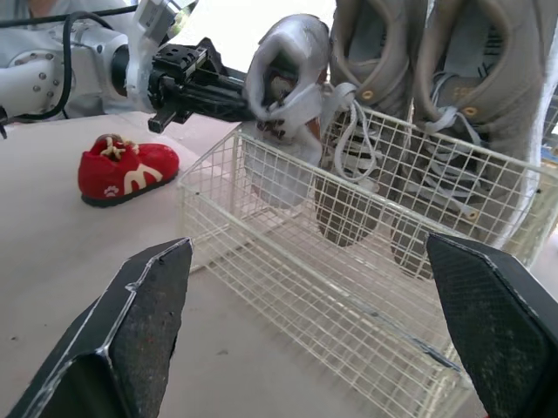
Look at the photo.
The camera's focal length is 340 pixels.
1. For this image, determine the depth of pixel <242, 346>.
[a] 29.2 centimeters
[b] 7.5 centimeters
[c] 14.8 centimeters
a
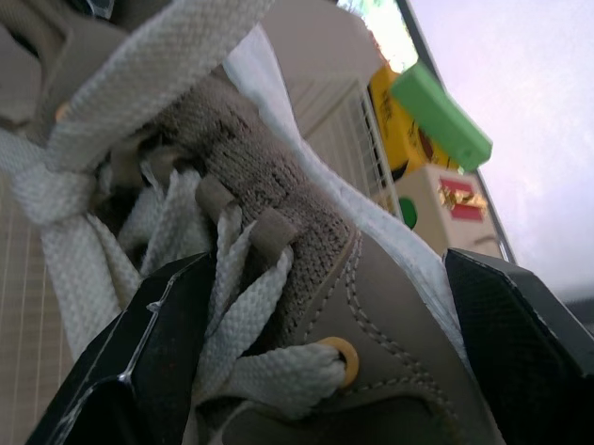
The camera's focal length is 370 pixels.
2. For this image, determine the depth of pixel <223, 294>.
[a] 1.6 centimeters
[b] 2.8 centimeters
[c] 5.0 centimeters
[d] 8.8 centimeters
d
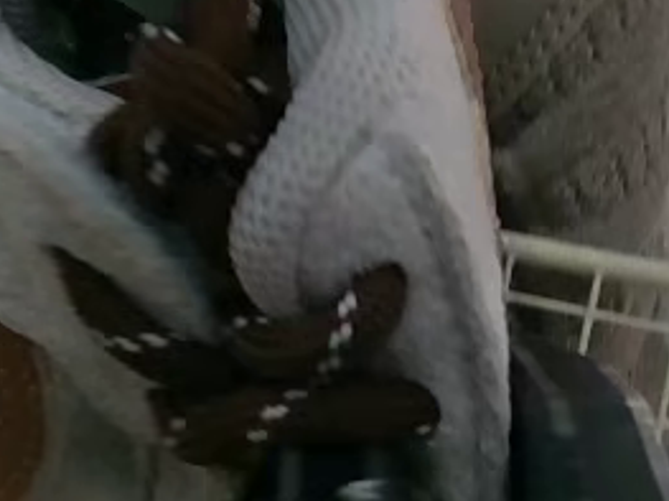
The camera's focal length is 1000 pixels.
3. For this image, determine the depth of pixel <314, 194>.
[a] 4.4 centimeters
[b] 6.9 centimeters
b
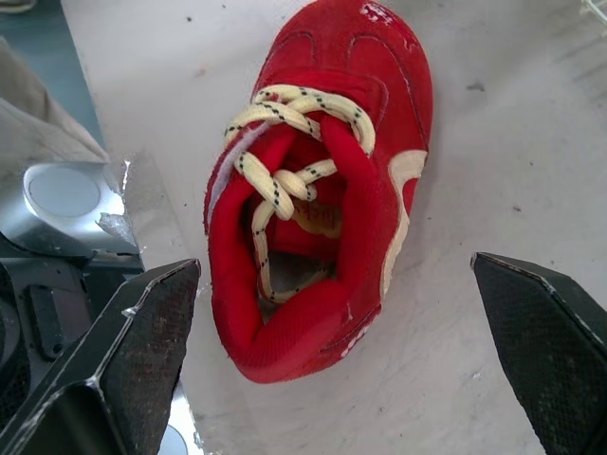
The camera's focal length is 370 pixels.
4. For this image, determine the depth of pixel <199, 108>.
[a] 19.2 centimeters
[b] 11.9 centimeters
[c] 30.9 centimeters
a
